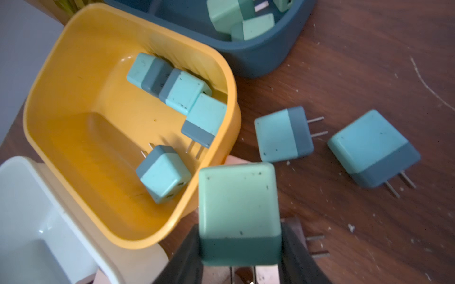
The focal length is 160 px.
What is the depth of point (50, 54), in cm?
19.0
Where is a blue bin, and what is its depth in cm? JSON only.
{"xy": [253, 57], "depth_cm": 14.3}
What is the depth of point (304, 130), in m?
0.14
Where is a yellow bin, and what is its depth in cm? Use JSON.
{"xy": [93, 119], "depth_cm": 24.4}
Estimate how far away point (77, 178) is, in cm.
15.6
